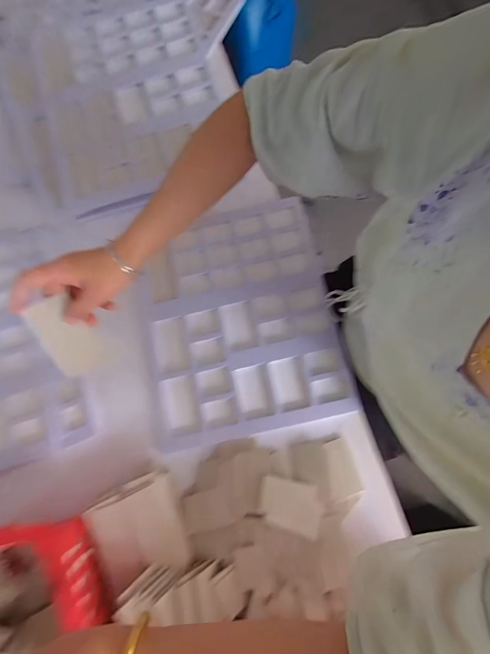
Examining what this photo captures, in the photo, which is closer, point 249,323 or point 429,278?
point 429,278

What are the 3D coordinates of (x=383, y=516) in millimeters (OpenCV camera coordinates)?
(213, 291, 473)

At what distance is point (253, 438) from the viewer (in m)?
0.53

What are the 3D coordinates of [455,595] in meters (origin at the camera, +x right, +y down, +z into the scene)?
(0.159, 0.203, 0.234)

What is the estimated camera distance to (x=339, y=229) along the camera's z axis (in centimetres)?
55.5

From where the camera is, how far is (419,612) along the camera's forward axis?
0.23 meters

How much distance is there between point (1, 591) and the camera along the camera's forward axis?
435 millimetres

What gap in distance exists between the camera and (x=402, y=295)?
307 mm

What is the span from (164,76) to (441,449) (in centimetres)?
77.8

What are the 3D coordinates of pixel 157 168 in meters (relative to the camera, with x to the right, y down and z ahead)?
(-0.169, -0.305, 0.594)

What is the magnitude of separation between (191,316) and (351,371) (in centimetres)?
30.7

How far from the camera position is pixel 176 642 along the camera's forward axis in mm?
283

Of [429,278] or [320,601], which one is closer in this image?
[429,278]

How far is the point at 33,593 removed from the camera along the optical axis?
0.46 metres

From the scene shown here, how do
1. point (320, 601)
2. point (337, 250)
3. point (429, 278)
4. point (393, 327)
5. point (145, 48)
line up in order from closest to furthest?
point (429, 278)
point (393, 327)
point (320, 601)
point (337, 250)
point (145, 48)

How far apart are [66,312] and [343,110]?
358 mm

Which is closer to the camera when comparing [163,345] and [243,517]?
[243,517]

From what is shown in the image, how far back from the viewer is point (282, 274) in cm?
59.5

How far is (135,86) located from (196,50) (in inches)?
5.84

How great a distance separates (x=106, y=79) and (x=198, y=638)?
0.89 metres

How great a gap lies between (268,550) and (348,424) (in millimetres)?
229

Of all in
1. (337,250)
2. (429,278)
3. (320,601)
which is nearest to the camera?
(429,278)

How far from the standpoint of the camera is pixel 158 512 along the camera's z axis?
0.50 meters
